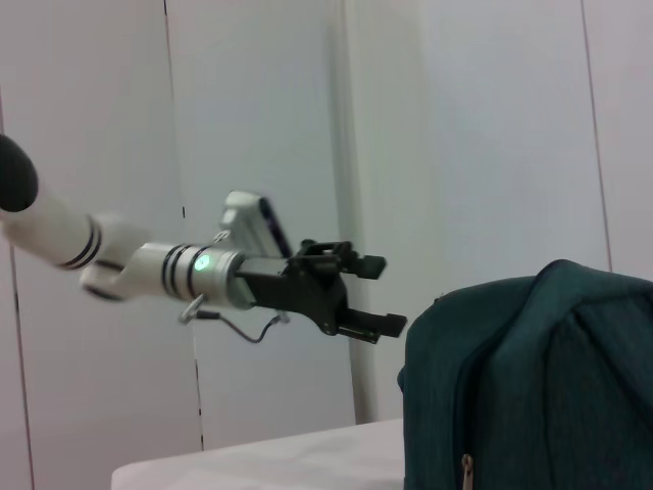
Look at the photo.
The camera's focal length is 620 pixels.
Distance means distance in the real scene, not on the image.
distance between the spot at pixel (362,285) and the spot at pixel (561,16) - 0.7 m
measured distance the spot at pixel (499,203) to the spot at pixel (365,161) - 0.4 m
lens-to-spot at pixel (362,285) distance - 1.3 m
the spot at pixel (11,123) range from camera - 1.3 m
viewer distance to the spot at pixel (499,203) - 0.8 m
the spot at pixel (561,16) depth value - 0.7 m
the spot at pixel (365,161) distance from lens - 1.2 m
